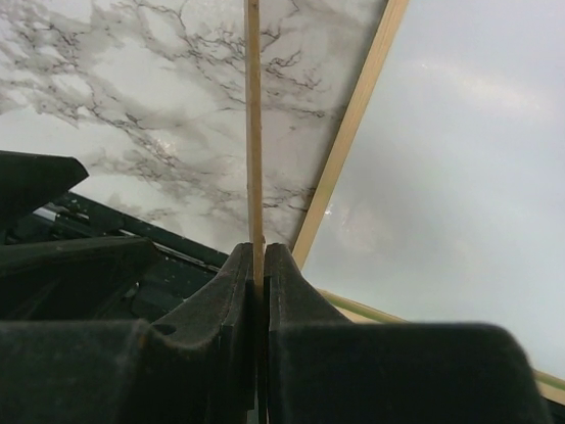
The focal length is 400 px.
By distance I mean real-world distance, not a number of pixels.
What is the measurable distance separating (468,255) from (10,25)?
0.509 meters

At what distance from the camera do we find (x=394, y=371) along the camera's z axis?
32mm

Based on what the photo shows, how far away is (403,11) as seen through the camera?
33.4 centimetres

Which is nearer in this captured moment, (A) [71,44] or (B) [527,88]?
(B) [527,88]

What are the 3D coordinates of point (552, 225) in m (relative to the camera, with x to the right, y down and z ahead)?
(0.257, 0.013, 0.379)

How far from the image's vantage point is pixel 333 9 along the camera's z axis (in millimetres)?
349

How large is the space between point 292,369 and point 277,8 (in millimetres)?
377

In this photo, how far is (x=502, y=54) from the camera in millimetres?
343

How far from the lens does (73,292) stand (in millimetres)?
138

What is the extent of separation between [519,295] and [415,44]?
10.52 inches

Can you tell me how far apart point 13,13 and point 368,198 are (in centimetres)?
39.4

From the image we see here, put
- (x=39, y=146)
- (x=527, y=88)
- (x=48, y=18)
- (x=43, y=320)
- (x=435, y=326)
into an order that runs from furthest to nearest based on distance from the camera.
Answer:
1. (x=39, y=146)
2. (x=48, y=18)
3. (x=527, y=88)
4. (x=43, y=320)
5. (x=435, y=326)

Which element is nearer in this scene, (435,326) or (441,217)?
(435,326)

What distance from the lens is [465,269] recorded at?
0.403m

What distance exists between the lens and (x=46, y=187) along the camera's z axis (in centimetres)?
20.9

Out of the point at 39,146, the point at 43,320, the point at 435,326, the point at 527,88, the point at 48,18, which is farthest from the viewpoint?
the point at 39,146

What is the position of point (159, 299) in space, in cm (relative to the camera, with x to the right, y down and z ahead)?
(-13.9, 10.0, 45.7)

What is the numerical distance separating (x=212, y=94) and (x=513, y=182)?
29.7cm

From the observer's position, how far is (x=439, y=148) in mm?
372

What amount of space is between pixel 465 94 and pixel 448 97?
0.049ft

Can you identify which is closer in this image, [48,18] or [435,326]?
[435,326]

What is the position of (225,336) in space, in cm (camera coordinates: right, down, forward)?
(-1.0, 2.2, 7.0)

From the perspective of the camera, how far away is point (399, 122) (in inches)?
14.56
